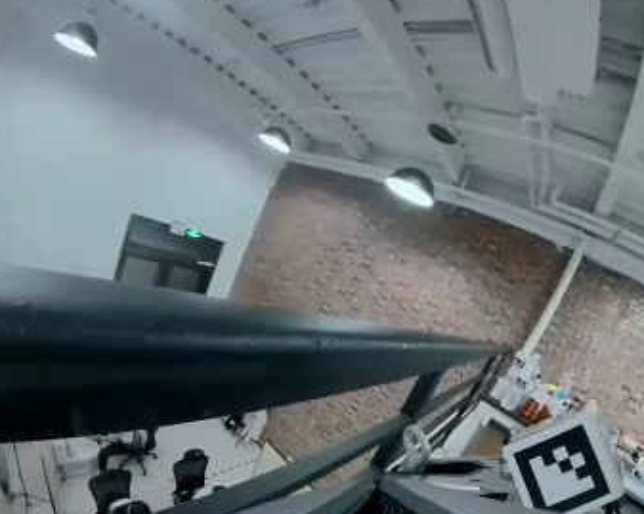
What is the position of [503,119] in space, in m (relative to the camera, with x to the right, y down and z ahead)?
(1.804, -1.559, 2.650)

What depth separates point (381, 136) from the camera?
486.5 centimetres

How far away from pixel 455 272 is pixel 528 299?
105.1 centimetres

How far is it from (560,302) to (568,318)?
211 millimetres

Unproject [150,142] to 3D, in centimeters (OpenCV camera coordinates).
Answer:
(-286.9, -198.6, 468.0)

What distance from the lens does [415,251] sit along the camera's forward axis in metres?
4.203

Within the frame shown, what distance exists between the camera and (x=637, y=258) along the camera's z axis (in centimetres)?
224.9

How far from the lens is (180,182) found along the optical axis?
529.9 centimetres

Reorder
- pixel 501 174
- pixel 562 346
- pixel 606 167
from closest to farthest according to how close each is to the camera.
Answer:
pixel 606 167, pixel 562 346, pixel 501 174

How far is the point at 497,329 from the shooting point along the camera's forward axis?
310.6 centimetres

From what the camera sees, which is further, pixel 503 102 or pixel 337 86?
pixel 337 86

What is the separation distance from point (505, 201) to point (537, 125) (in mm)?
1602

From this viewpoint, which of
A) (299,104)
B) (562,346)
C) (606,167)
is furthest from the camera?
(299,104)

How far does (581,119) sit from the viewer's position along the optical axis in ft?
6.330

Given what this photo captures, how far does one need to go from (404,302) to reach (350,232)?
5.438 feet

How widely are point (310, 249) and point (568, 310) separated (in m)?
4.338

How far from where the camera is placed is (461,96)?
275.4 centimetres

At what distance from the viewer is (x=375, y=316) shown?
169.08 inches

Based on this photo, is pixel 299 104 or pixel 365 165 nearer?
pixel 299 104

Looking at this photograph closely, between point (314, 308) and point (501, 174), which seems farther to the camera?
point (314, 308)

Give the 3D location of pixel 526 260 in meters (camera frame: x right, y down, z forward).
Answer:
(2.578, -0.068, 3.148)

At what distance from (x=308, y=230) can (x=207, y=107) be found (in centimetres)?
289.8

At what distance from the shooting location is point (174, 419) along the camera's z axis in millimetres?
160
